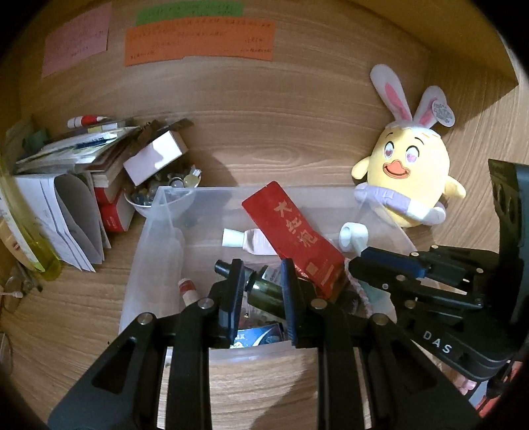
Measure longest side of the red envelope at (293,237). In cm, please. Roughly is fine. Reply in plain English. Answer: In real life, the red envelope at (293,237) is about 12 cm long.
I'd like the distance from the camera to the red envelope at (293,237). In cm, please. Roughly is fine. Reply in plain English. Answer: Measured from the camera, the red envelope at (293,237) is 20 cm away.
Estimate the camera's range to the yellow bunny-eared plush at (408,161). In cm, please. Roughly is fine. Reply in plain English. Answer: From the lens, the yellow bunny-eared plush at (408,161) is about 24 cm away.
